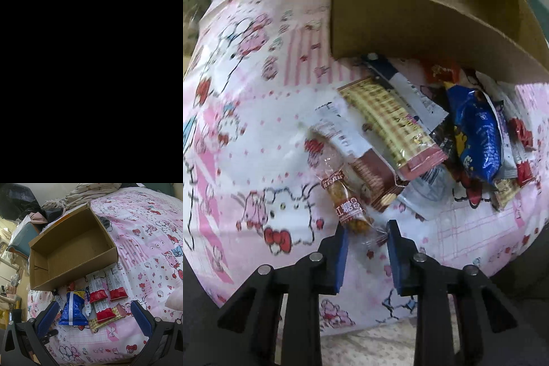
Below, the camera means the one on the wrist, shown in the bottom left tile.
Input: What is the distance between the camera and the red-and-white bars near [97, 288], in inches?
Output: 8.3 inches
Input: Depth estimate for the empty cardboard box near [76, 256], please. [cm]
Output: 31.2 centimetres
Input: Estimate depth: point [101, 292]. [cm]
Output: 20.2 centimetres
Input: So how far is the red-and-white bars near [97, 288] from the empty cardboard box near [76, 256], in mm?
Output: 160 millimetres
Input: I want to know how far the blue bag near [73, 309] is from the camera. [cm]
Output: 20.0 centimetres
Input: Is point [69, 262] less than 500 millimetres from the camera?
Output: Yes
